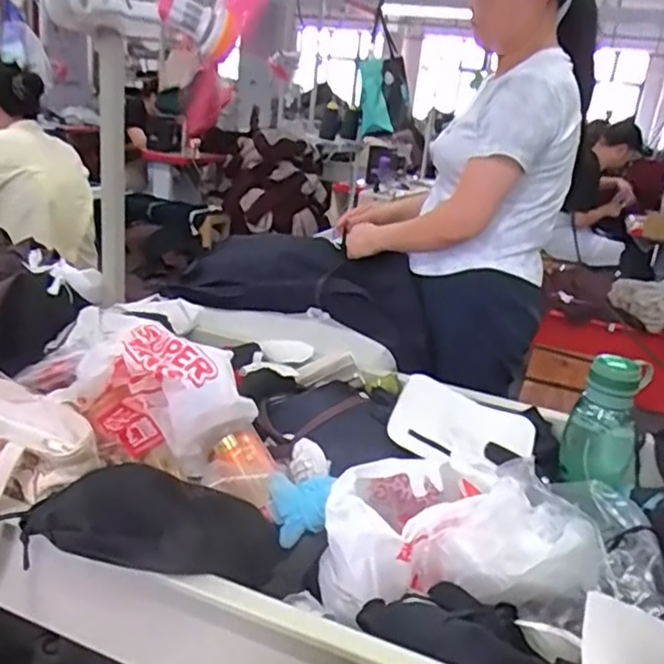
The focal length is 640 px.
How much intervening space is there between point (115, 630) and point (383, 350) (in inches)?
27.36

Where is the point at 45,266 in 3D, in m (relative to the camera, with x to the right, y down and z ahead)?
(-0.536, -0.123, 1.204)

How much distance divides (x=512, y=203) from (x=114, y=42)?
761mm

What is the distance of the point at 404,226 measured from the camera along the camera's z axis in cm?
129.4

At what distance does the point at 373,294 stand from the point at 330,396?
0.401 meters

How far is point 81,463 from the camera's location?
0.640m

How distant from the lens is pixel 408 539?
65.5 cm

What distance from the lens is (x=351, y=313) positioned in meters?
1.302

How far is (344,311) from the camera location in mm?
1304

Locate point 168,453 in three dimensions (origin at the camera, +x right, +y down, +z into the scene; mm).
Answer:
(-199, 147, 781)

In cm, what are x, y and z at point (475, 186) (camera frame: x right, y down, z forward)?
(25.8, -26.2, 116.2)

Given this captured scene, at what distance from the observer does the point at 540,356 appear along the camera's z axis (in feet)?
6.730

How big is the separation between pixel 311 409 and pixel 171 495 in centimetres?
29.9

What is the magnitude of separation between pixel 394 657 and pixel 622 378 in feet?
1.735

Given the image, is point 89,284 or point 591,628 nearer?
point 591,628

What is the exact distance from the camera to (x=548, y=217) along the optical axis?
1228 mm

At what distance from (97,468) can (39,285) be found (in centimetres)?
62.0

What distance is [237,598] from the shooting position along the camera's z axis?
1.896 ft

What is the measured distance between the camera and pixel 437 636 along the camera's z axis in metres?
0.563

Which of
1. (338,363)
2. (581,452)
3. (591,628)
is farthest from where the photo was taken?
(338,363)

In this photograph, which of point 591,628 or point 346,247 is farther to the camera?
point 346,247

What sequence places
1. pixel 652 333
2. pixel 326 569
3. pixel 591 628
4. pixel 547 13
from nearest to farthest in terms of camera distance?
pixel 591 628
pixel 326 569
pixel 547 13
pixel 652 333

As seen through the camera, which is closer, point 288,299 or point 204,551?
point 204,551
